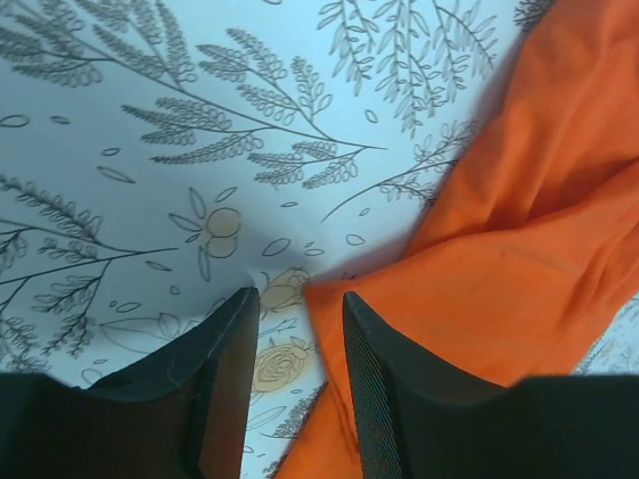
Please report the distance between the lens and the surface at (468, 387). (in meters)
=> It's 0.072 m away.
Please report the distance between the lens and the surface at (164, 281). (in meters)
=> It's 0.130 m away.
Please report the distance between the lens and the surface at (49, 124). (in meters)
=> It's 0.095 m away.
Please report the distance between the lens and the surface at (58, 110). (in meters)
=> It's 0.095 m away.
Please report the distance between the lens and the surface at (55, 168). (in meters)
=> It's 0.100 m away.
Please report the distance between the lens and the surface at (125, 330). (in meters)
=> It's 0.133 m away.
